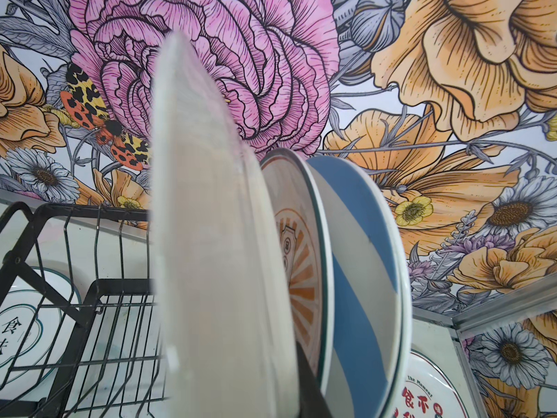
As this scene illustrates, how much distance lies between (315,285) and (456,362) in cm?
63.6

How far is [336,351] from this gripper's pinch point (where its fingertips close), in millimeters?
66

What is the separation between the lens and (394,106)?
0.302 meters

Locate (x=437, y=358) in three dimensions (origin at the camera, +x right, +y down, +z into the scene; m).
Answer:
(0.354, 0.312, 0.517)

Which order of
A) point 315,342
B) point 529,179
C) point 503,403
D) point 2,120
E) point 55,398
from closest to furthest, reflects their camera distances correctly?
point 315,342 → point 55,398 → point 529,179 → point 2,120 → point 503,403

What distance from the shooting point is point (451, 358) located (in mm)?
528

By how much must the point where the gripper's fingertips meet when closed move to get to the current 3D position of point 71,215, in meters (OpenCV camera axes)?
(-0.198, -0.049, 0.130)

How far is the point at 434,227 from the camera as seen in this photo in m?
0.423

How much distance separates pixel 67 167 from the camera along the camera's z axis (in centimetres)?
42.9

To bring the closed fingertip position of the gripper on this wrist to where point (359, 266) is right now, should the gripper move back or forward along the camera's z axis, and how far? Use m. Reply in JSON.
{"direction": "forward", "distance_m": 0.044}

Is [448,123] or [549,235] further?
[549,235]

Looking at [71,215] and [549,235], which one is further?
[549,235]

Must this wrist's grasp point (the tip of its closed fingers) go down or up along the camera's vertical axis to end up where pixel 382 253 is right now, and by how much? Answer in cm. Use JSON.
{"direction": "up", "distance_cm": 3.4}

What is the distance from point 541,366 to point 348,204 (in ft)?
2.091

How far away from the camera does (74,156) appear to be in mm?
410

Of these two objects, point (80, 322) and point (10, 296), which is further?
point (10, 296)

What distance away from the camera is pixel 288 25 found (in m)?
0.261

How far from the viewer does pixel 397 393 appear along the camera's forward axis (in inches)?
4.12

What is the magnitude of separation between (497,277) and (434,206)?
26.2 centimetres

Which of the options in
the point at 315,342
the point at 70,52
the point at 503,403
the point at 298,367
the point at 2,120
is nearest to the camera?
the point at 298,367

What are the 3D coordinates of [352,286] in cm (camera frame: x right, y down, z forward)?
(4.3, 4.3, 13.7)

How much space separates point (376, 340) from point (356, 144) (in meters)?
0.273

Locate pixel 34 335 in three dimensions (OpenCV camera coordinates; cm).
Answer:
(-37.2, 18.0, 33.4)

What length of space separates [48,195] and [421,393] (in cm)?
86.1

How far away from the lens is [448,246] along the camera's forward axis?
1.472ft

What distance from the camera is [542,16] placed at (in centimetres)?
23.8

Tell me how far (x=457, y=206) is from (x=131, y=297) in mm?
564
